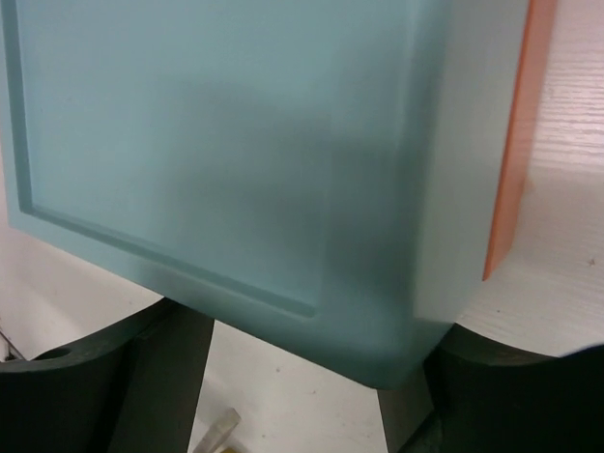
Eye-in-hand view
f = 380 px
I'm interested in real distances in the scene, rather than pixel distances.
Operator: how far between pixel column 44, row 153 and pixel column 48, row 296
Robot: 0.490m
Operator: Pixel column 295, row 190 and pixel column 168, row 114: distance?
Robot: 0.040m
Operator: Let me know the depth of pixel column 295, row 190.
Robot: 0.066m
Operator: How far into the scene is pixel column 191, row 391, counting from the camera?
Robot: 0.116m
Operator: How far is pixel column 474, row 81 located from pixel column 191, row 391?
Robot: 0.111m
Operator: Pixel column 44, row 153 or pixel column 474, row 81, farther from camera?
Robot: pixel column 44, row 153
Operator: Okay, pixel column 48, row 296 versus pixel column 168, row 114: which one's closer to the camera?
Robot: pixel column 168, row 114
